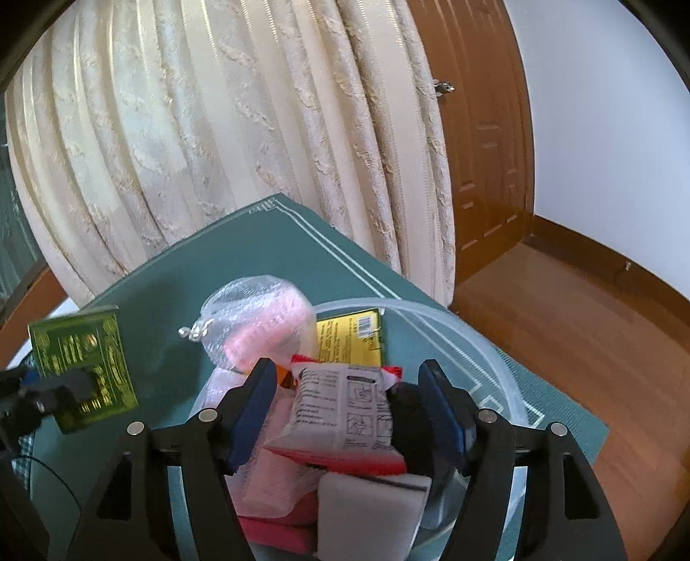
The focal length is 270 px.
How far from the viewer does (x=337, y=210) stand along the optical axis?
68.4cm

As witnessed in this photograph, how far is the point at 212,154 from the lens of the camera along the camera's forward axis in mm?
526

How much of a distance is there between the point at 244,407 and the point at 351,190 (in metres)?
0.683

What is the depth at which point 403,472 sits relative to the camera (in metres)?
0.099

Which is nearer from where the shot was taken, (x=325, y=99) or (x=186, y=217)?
(x=325, y=99)

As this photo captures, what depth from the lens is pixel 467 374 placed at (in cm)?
17.9

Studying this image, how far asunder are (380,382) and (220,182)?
25.43 inches

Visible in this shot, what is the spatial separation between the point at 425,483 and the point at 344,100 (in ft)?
2.327

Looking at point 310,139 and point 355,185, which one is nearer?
point 310,139

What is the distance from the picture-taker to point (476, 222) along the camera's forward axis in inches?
45.68

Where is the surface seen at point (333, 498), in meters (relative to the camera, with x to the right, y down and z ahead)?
(-0.005, 0.092, 0.092)

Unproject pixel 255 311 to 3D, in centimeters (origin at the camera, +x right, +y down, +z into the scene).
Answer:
(-6.0, 1.3, 16.9)

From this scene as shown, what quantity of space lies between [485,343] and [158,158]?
0.741 meters

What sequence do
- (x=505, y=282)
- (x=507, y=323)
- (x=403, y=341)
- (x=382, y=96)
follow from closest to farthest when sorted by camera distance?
(x=403, y=341)
(x=382, y=96)
(x=507, y=323)
(x=505, y=282)

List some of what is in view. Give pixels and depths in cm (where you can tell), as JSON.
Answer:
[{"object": "wooden door", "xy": [483, 130], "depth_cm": 91.8}, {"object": "clear plastic tub", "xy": [487, 345]}, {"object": "yellow-and-green pack", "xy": [349, 339], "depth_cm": 18.3}, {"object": "white printed packet", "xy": [345, 414], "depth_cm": 11.0}, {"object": "white sponge", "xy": [371, 514], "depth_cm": 8.2}]

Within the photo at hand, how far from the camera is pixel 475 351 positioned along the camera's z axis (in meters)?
0.157

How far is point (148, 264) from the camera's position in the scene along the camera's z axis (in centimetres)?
54.7

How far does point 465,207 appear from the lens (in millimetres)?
1076
